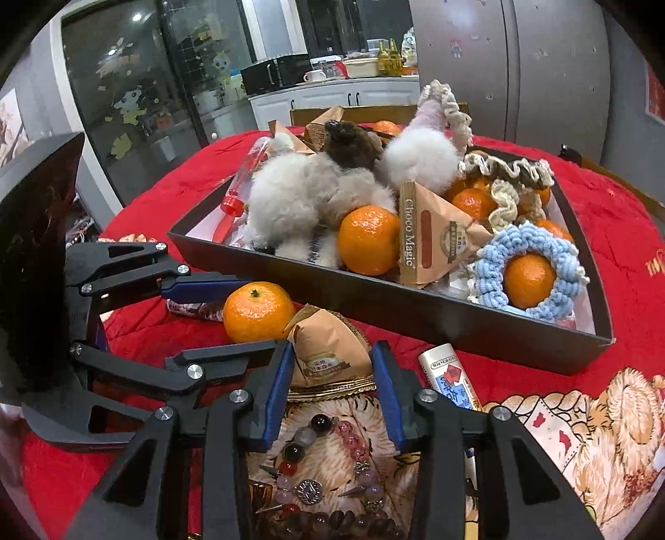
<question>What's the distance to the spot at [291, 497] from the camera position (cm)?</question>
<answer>8.5 cm</answer>
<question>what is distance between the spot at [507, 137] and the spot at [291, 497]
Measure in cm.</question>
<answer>126.4 cm</answer>
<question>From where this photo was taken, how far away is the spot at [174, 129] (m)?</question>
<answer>1.288 m</answer>
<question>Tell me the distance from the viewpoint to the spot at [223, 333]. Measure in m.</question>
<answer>0.156 m</answer>
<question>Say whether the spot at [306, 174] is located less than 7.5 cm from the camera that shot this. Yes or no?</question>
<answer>no</answer>
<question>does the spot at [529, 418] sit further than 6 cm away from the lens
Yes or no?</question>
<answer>yes</answer>
